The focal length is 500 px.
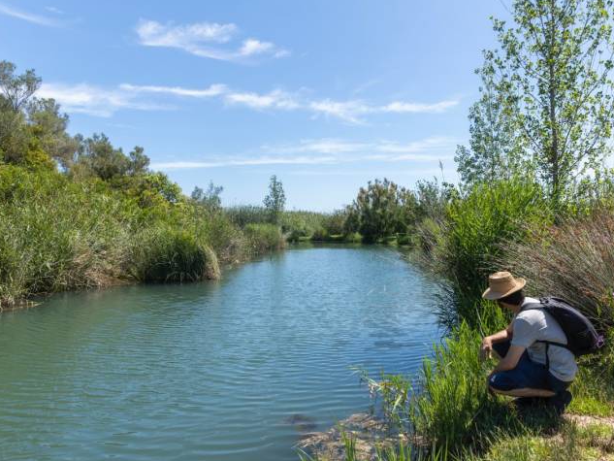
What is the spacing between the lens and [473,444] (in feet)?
13.7

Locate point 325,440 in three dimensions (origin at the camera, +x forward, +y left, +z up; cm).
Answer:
(543, -20, -228)

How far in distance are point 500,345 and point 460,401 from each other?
714 millimetres

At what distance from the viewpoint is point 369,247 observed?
160 feet

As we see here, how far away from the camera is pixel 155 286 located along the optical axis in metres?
19.8

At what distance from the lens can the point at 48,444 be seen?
5.63 meters

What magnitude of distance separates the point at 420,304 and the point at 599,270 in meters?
9.24

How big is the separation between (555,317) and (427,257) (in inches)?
268

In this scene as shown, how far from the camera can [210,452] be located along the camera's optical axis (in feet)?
17.5

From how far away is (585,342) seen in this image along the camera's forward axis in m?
4.34

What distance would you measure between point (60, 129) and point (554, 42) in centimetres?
5481

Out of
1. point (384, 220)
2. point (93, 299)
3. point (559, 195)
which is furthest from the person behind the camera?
point (384, 220)

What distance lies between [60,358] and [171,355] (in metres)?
2.03

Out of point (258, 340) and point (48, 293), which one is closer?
point (258, 340)

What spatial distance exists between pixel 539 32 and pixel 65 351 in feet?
39.2

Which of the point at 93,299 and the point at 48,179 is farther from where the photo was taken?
the point at 48,179

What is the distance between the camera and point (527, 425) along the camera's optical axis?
4.22m

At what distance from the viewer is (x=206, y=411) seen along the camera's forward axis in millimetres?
6573

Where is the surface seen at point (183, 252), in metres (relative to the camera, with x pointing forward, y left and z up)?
(21.46, 5.28, -0.96)

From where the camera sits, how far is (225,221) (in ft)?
93.3

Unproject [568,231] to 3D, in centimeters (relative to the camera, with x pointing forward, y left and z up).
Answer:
(678, -359, -1)

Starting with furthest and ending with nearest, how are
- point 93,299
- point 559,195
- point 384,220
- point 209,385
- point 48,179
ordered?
point 384,220, point 48,179, point 93,299, point 559,195, point 209,385
